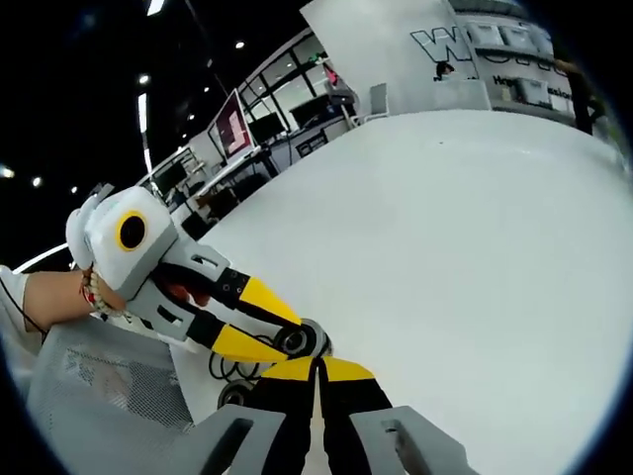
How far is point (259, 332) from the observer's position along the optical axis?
0.184m

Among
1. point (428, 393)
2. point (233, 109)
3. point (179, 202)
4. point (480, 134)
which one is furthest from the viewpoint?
point (179, 202)

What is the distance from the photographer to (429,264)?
0.533 feet

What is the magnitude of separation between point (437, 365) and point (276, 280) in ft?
0.608

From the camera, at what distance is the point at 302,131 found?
6.073 ft

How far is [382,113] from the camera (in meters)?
1.691

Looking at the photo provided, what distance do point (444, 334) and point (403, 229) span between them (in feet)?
0.412

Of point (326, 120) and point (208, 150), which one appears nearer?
point (326, 120)

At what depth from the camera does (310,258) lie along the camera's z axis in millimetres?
240

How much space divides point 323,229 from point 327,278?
0.093m

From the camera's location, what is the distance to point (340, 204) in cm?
31.0

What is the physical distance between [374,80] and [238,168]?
6.436 ft

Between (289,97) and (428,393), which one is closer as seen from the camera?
(428,393)

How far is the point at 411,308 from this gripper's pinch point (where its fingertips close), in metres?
0.071

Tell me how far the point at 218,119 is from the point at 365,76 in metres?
1.816

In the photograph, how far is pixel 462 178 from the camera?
23.2 centimetres

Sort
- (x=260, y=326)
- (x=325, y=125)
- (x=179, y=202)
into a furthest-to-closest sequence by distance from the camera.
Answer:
1. (x=179, y=202)
2. (x=325, y=125)
3. (x=260, y=326)

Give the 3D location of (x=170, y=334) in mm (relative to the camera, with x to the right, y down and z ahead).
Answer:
(-104, 58, 113)

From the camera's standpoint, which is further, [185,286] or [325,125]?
[325,125]

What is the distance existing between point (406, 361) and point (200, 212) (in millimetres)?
3793

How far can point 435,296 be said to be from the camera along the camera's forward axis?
13.9 cm

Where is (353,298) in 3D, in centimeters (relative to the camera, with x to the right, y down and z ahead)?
(3.0, 3.8, 17.2)

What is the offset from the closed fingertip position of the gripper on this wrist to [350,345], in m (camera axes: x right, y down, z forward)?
(0.019, 0.006, 0.015)

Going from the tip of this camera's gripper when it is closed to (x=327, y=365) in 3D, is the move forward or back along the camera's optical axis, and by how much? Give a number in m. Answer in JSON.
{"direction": "back", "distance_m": 0.035}

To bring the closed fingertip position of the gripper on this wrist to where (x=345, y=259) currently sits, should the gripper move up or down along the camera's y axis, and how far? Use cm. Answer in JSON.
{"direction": "up", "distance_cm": 5.5}

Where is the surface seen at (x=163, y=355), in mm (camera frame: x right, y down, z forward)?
(-224, 148, 214)

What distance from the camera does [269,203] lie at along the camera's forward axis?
1.526 feet
